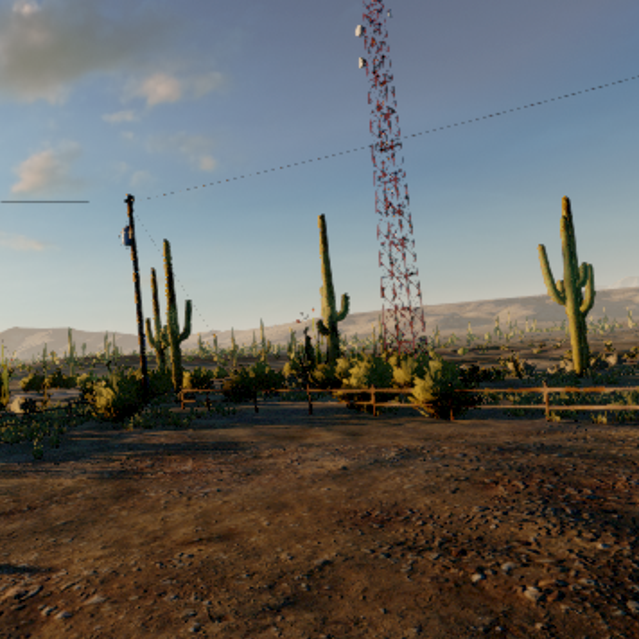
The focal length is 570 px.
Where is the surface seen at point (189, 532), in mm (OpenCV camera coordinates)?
(-1503, 2450, 6283)

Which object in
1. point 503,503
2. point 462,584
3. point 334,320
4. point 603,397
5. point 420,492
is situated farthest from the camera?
point 334,320

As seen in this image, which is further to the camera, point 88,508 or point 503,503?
point 88,508

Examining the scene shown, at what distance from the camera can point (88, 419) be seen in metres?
20.4

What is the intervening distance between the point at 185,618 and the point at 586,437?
10.2m

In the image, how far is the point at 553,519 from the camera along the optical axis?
606cm

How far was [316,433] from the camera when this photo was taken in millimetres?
15048

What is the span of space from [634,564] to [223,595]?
327 centimetres

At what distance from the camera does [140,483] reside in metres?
9.25

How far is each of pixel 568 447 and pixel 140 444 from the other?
9.68m

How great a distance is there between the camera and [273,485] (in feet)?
27.4

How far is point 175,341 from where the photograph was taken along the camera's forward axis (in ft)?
105

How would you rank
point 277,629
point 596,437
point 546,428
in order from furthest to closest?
point 546,428 → point 596,437 → point 277,629

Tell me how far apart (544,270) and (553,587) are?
29454 millimetres

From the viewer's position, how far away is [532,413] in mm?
16614

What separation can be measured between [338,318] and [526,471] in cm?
2299

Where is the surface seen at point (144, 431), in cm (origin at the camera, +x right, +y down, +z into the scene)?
(-545, 354, 1693)

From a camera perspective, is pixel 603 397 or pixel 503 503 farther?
pixel 603 397

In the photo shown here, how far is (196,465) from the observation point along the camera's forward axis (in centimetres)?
1047

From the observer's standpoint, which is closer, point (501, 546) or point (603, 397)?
point (501, 546)

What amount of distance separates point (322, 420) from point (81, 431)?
7.92 metres

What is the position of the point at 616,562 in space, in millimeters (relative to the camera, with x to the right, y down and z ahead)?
(2312, 1971, 4913)

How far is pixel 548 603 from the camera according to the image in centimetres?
424
